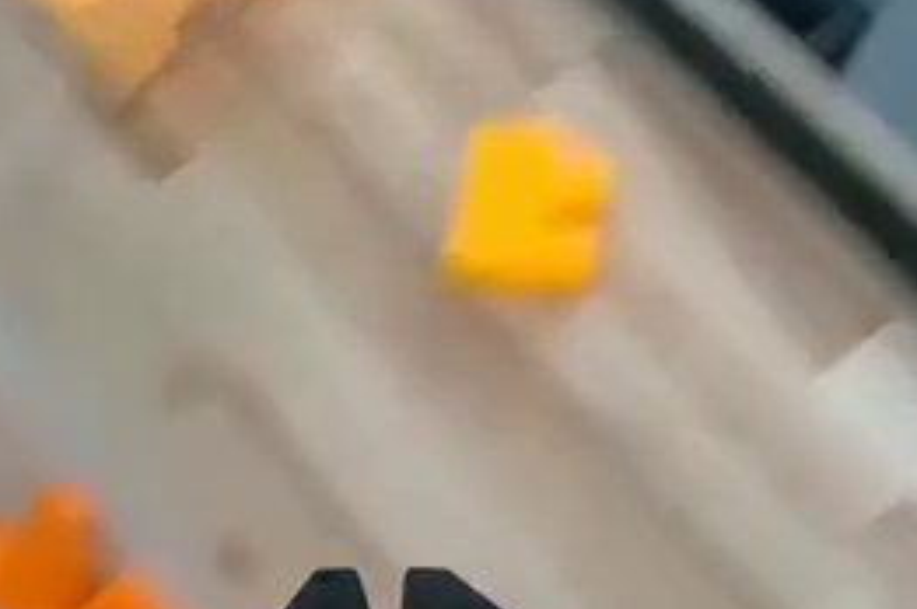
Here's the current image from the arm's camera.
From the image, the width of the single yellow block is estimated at 66 millimetres.
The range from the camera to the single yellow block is 455 millimetres.
